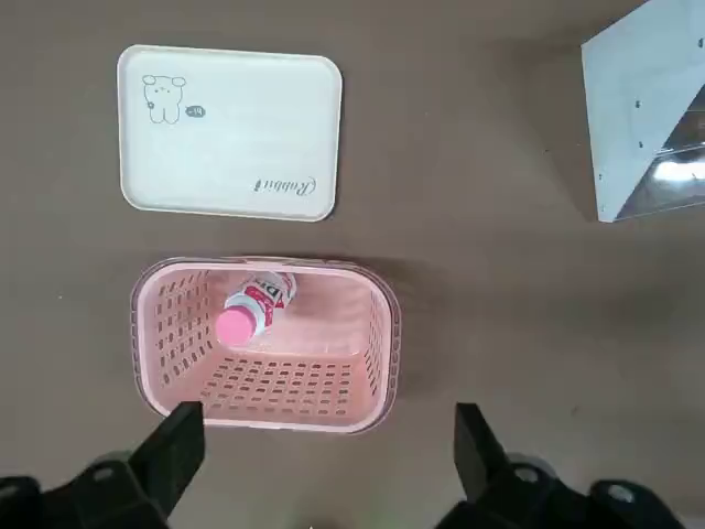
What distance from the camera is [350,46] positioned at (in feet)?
1.87

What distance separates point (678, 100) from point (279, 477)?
0.73 meters

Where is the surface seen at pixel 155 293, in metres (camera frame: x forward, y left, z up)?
(0.484, 0.225, -0.026)

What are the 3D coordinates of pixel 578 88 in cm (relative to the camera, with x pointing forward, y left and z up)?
(57.2, -30.3, 24.6)

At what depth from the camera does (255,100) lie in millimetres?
586

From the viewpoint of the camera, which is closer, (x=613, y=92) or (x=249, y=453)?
(x=613, y=92)

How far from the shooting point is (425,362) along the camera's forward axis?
653 millimetres

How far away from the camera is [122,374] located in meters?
0.67

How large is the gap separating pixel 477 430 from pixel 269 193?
1.767 ft

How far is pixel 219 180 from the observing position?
24.00 inches

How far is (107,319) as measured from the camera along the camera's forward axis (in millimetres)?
657

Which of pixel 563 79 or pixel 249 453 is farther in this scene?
pixel 249 453

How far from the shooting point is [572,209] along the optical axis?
1.977 feet

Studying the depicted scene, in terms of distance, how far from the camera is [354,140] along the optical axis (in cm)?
59.4

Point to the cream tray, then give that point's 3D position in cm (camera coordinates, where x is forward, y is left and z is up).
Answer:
(228, 133), at (59.6, 17.6, 19.1)

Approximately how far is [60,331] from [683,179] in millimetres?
940

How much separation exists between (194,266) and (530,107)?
48.1 cm

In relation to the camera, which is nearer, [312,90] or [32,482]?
[32,482]
